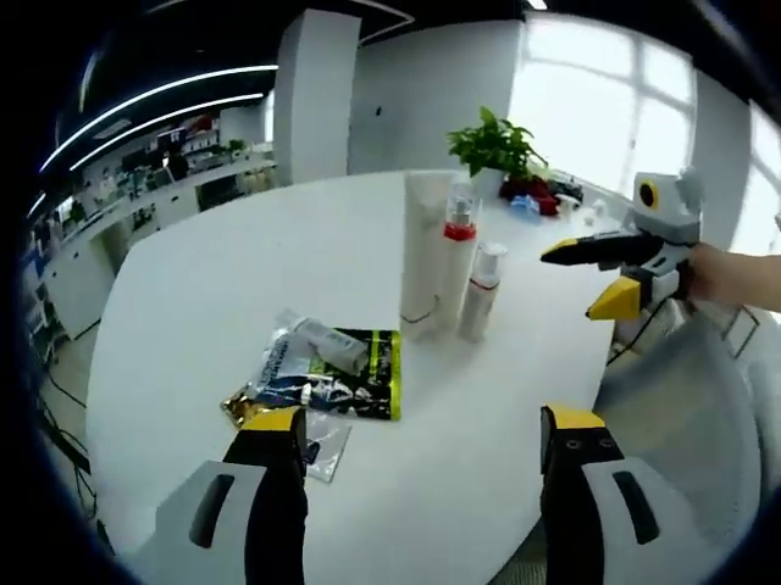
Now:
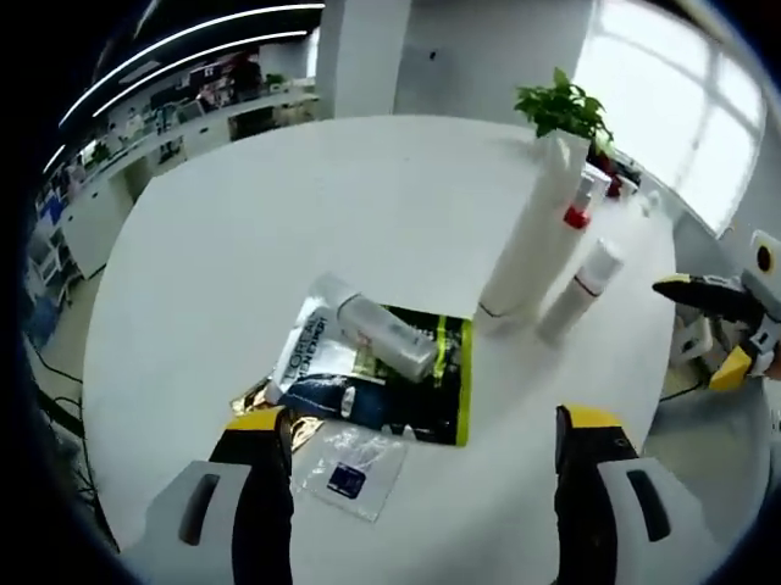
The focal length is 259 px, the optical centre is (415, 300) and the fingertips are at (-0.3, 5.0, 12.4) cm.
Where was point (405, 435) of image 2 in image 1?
[349, 414]
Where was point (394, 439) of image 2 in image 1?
[341, 417]
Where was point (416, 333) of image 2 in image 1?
[349, 337]
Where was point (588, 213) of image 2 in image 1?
[473, 227]
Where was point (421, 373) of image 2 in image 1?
[354, 366]
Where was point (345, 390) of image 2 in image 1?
[304, 386]
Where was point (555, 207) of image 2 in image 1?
[430, 228]
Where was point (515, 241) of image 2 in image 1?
[406, 259]
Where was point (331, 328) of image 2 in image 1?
[293, 347]
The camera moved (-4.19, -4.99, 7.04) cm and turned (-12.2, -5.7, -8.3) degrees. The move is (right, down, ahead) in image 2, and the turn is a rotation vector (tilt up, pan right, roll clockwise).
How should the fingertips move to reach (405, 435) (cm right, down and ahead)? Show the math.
In image 1: (349, 414)
Lens distortion: small
Without the rotation = (349, 414) rotated by (12.2, 5.7, 8.3) degrees = (368, 344)
Shift in y = 344 - 435 = -91 px
Pixels from centre = 344 - 300 = 44 px
Depth = (focal length × move down - pixels from centre × move ahead) / shift = (259 × (-4.99) - 44 × 7.04) / (-91) = (-1292.41 - 309.76) / (-91) = -1602.17 / (-91) = 17.6 cm
Right of the camera ≈ -0.7 cm
Down from the camera ≈ 10.2 cm
From the fingertips = (right, down, depth) - fingertips = (-0.7, 10.2, 17.6) - (-0.3, 5.0, 12.4) = (-0.4, 5.2, 5.2) cm
Would the fingertips close on that exact spot? no
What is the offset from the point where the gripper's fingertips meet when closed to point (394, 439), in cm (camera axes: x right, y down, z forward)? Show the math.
In image 1: (341, 417)
Lens distortion: noticeable, but triangulation still works here
Without the rotation = (341, 417) rotated by (12.2, 5.7, 8.3) degrees = (361, 345)
Shift in y = 345 - 439 = -94 px
Pixels from centre = 345 - 300 = 45 px
Depth = (focal length × move down - pixels from centre × move ahead) / shift = (259 × (-4.99) - 45 × 7.04) / (-94) = (-1292.41 - 316.8) / (-94) = -1609.21 / (-94) = 17.1 cm
Right of the camera ≈ -1.5 cm
Down from the camera ≈ 10.3 cm
From the fingertips = (right, down, depth) - fingertips = (-1.5, 10.3, 17.1) - (-0.3, 5.0, 12.4) = (-1.2, 5.3, 4.7) cm
Would the fingertips close on that exact spot? no
